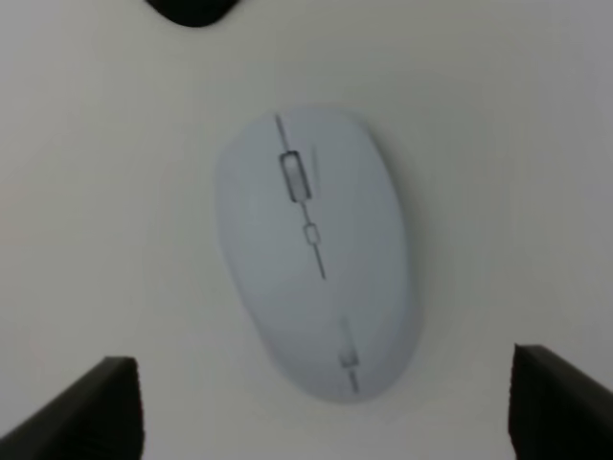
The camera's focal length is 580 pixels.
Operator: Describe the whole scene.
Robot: A pale computer mouse lies on a plain, light-coloured surface, seen from above. Two dark gripper fingers show at the bottom corners of the view. Part of another dark object is visible at the top edge.
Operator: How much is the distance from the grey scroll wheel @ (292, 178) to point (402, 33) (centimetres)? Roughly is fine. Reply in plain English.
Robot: Around 6 cm.
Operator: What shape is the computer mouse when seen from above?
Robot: A rounded oval
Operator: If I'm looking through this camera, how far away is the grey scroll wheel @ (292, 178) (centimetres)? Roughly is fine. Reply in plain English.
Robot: It's about 19 cm away.
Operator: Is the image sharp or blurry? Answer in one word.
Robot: Blurry
